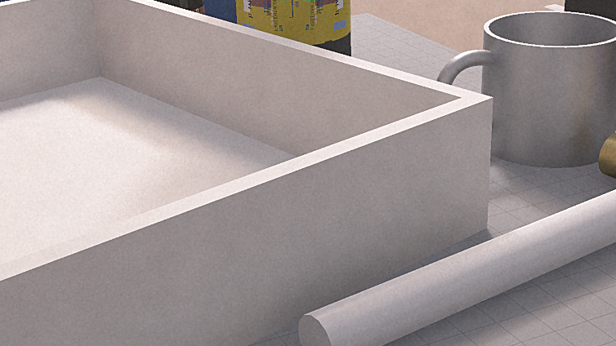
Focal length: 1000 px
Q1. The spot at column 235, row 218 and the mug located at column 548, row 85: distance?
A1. About 0.258 metres apart.

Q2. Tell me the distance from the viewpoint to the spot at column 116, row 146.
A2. I'd estimate 0.663 metres.

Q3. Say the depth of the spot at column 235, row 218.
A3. Depth: 0.418 metres.

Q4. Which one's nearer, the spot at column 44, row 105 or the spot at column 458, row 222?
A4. I'd say the spot at column 458, row 222.

